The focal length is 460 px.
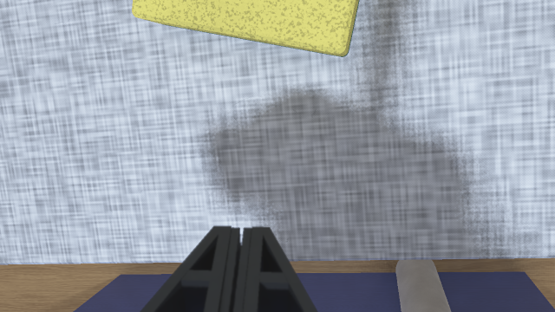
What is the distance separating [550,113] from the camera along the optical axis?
225 millimetres

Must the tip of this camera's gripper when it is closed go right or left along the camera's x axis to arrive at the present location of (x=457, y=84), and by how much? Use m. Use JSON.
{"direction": "right", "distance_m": 0.099}

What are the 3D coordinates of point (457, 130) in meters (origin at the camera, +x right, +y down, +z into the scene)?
(0.092, -0.013, 0.235)

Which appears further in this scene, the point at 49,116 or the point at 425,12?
the point at 49,116

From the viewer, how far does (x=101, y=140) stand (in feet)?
0.902

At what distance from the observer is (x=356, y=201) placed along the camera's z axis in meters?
0.251

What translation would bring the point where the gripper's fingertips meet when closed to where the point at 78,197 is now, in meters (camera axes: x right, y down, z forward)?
(-0.114, 0.001, 0.166)

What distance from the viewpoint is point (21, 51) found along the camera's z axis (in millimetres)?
276

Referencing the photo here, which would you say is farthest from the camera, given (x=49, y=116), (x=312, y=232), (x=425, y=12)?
(x=49, y=116)

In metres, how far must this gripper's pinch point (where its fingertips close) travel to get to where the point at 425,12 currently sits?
0.168

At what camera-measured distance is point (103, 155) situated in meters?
0.276

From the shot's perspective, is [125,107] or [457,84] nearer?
[457,84]

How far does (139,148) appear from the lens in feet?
0.889

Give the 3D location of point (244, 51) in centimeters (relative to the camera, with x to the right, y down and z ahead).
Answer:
(-1.8, -5.7, 24.9)

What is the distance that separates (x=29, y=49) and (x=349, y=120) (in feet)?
0.637

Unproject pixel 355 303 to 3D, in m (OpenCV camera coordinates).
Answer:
(0.159, 0.303, 0.943)

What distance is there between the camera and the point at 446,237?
0.245 meters

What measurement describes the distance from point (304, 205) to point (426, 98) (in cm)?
8.6

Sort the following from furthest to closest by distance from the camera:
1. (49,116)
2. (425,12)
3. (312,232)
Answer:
(49,116), (312,232), (425,12)

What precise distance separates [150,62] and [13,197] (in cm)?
12.9

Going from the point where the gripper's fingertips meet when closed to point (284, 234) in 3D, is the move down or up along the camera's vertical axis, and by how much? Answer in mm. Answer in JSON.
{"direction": "down", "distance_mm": 20}

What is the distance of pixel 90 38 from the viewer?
0.266 meters

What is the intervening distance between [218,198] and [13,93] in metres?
0.143

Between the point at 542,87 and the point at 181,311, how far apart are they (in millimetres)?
205

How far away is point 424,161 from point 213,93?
120mm

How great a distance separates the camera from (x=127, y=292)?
1.102m
